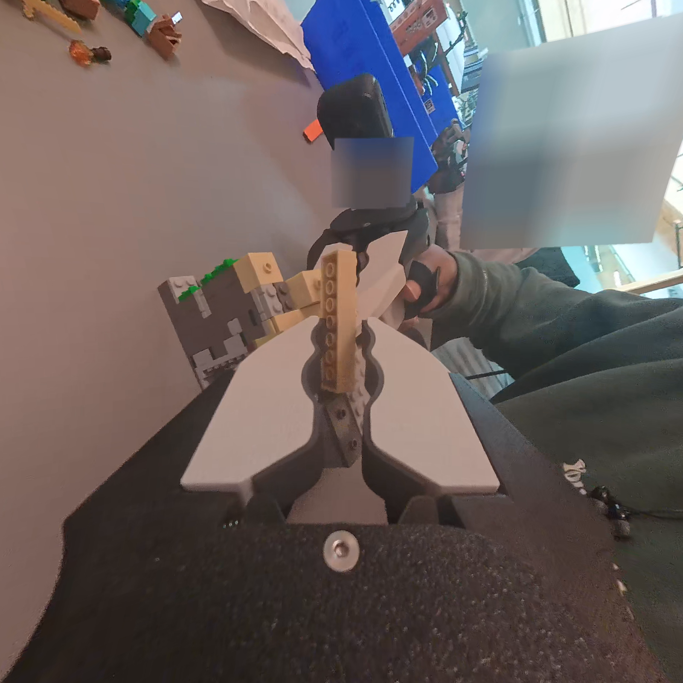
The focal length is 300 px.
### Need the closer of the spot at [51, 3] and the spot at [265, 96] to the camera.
Between the spot at [51, 3] and the spot at [265, 96], the lens is nearest to the spot at [51, 3].

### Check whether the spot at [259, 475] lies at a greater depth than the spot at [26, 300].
no

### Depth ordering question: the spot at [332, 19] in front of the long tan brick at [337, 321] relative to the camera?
no

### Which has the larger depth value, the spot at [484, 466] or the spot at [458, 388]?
Of the spot at [484, 466] and the spot at [458, 388], the one with the larger depth is the spot at [458, 388].

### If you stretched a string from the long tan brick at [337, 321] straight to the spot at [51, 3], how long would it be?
As the crow flies, the long tan brick at [337, 321] to the spot at [51, 3] is 273 millimeters.

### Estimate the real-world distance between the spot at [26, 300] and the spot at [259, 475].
The Euclidean distance from the spot at [26, 300] to the spot at [259, 475] measures 161 millimeters.

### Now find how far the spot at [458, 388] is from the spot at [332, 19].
The actual distance between the spot at [332, 19] and the spot at [458, 388] is close to 557 millimeters.

